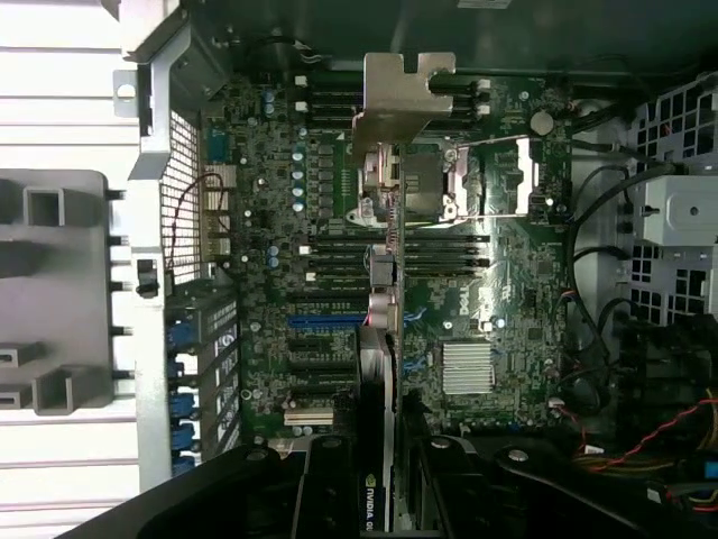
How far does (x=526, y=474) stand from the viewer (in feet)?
0.304

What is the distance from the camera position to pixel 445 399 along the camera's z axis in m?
0.386

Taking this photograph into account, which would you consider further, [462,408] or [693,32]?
[462,408]

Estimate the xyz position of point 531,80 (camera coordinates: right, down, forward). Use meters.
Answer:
(0.145, -0.163, 0.368)

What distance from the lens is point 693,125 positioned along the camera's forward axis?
32.3cm

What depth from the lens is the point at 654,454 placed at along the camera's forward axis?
1.034 feet

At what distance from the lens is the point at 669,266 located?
347 millimetres

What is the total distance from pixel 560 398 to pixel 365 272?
0.681 ft

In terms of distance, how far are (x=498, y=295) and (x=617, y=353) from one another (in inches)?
4.50

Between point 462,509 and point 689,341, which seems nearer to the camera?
point 462,509

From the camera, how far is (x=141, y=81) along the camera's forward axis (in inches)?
9.02

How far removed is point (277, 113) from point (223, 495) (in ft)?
1.079

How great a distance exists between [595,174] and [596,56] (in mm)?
95

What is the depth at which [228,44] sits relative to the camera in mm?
298

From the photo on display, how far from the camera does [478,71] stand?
1.185ft

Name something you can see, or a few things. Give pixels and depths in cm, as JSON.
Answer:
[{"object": "motherboard", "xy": [504, 303], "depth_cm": 38.2}]

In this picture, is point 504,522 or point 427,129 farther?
point 427,129

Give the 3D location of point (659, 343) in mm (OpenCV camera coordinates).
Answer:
(214, 49, 311)
